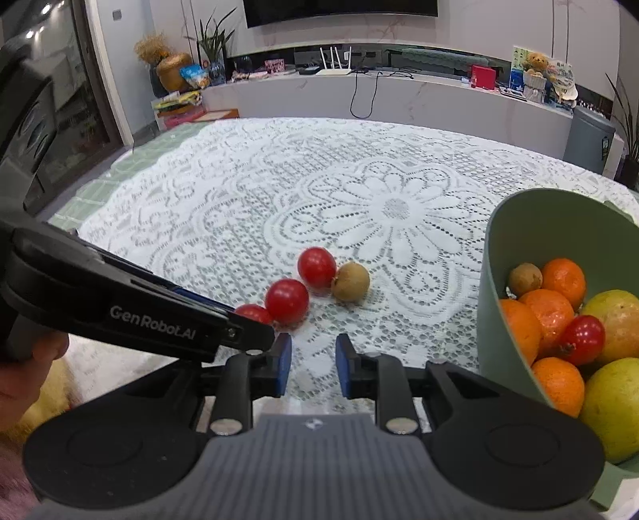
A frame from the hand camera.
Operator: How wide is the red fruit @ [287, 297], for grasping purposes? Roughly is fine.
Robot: 0.03 meters
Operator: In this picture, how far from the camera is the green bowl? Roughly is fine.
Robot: 0.17 meters
